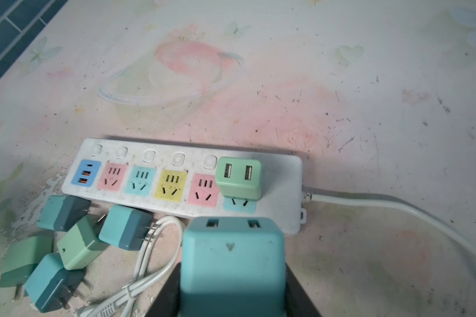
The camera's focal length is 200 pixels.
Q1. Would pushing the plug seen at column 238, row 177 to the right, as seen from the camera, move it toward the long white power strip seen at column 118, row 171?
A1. No.

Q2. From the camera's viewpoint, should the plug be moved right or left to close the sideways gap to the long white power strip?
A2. Left.

